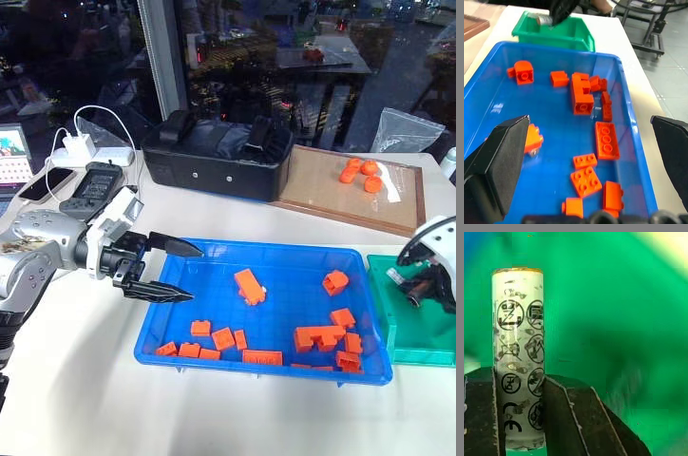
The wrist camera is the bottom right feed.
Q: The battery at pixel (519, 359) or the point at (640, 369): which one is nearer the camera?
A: battery at pixel (519, 359)
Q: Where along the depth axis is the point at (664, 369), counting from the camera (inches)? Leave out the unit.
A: 7
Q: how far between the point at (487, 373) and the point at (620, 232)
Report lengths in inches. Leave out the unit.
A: 3
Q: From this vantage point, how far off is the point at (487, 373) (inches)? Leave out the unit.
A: 4
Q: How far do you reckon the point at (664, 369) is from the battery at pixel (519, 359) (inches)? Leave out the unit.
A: 4
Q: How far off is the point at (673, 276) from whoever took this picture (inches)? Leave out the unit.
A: 6
